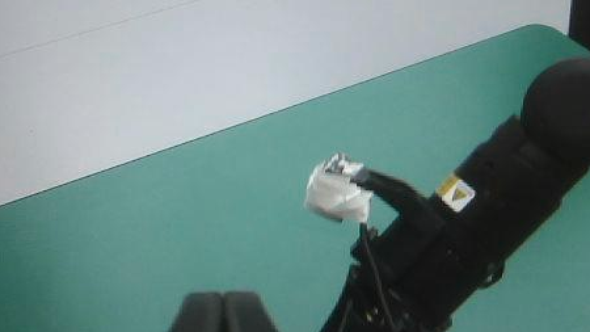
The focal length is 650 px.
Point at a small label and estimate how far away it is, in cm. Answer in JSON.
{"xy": [456, 193], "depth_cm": 42.9}
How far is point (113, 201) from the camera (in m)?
0.778
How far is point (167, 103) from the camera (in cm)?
227.2
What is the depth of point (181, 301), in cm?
67.2
